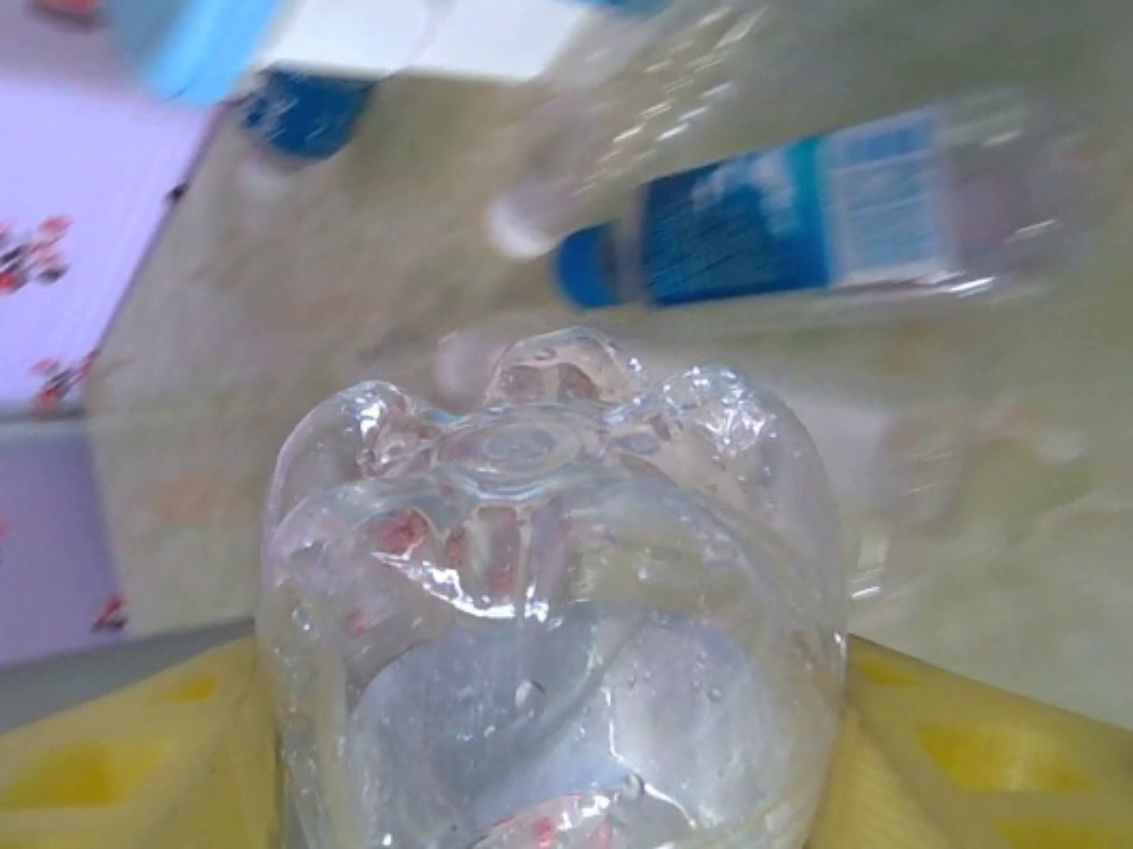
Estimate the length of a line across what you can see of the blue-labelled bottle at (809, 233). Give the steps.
Actual size ~ 16.4 cm
Endpoints: (559, 287), (1085, 175)
Size in pixels = sqrt((1085 - 559)**2 + (287 - 175)**2) = 538 px
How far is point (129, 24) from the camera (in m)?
0.23
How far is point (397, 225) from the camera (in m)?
0.45
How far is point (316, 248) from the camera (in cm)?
51.6
